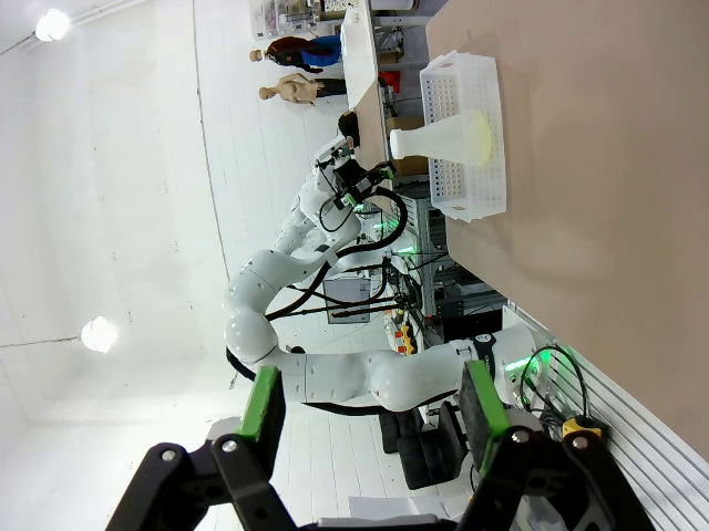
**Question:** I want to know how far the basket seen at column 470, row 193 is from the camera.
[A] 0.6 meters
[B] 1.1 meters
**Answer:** A

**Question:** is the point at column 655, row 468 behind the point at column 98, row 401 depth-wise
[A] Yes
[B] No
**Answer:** B

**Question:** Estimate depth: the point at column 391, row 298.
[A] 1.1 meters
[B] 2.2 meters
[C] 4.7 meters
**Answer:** B

